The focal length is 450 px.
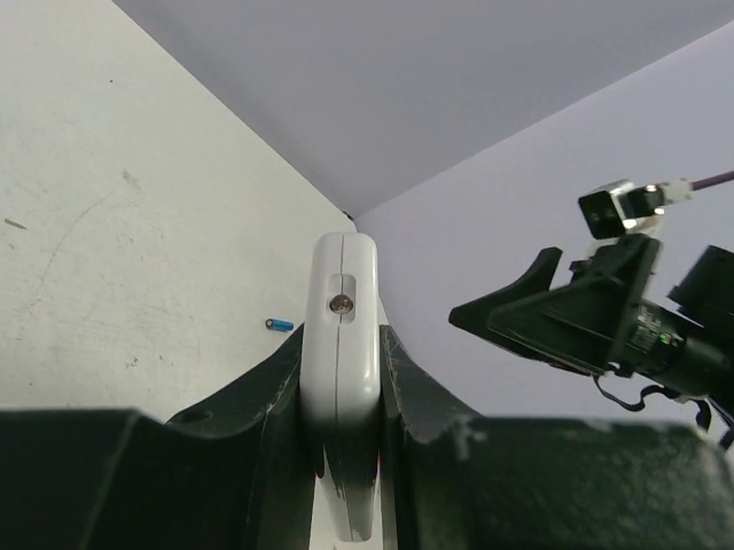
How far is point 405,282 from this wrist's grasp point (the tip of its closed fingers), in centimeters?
82.3

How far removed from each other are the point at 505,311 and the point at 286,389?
0.232 metres

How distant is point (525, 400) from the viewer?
31.47 inches

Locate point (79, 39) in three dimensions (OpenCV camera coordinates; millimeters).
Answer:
(-268, -226, 418)

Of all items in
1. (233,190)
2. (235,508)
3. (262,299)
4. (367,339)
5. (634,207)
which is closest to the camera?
(235,508)

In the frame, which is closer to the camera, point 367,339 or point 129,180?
point 367,339

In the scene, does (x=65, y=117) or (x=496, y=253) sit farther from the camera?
(x=496, y=253)

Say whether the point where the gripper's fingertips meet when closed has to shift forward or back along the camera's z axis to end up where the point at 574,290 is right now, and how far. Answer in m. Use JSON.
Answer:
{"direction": "forward", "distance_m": 0.147}

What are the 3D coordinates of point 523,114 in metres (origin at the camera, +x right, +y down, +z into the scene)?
(0.324, -0.339, 0.913)

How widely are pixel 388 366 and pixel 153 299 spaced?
0.306 metres

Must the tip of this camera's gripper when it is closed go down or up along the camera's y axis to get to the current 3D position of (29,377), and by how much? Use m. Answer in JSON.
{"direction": "down", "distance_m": 0.036}

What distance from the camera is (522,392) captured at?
80.6 centimetres

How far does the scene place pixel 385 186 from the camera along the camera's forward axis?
1.006m

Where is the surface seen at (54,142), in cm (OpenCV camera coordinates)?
(-23.3, -10.3, 33.5)

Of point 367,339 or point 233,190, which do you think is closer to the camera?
point 367,339

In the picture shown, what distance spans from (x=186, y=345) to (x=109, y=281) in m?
0.077

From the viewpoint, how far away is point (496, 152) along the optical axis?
3.168ft

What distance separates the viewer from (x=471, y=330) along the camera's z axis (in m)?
0.365

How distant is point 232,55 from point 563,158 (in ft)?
2.117

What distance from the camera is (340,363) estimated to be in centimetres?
9.0

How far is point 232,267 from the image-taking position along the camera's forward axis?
0.481m

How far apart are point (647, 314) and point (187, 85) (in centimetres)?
57.7

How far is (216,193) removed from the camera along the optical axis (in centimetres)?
52.2

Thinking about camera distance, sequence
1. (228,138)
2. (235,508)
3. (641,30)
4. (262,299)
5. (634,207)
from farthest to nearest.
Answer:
1. (641,30)
2. (228,138)
3. (262,299)
4. (634,207)
5. (235,508)

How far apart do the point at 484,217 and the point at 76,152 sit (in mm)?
754

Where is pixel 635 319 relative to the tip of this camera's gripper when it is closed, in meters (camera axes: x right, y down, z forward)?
(0.186, 0.009, 0.150)

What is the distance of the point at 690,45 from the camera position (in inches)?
33.72
